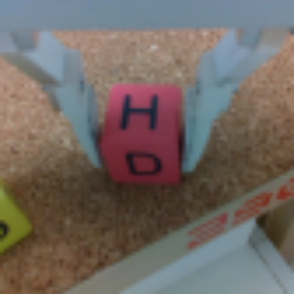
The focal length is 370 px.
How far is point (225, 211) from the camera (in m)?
0.19
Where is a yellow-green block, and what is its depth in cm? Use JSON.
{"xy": [15, 225], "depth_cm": 16.7}
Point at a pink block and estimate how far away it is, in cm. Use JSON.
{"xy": [141, 141], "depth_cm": 16.5}
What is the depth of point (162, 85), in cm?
18.1
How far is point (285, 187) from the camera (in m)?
0.20
